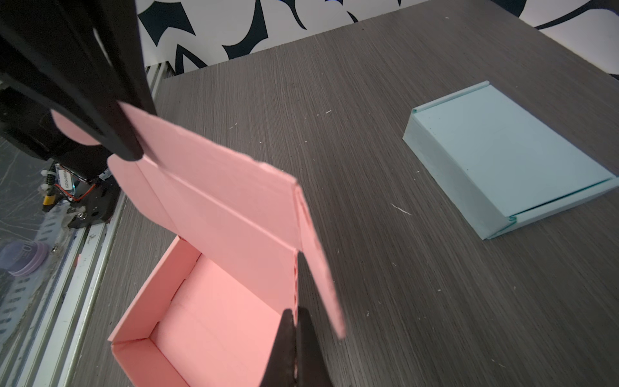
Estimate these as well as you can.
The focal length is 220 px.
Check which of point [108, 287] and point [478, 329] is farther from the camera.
Point [108, 287]
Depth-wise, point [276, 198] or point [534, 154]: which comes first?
Point [276, 198]
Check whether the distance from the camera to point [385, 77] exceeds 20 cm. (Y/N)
Y
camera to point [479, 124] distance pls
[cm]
24 cm
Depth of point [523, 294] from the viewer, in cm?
19 cm
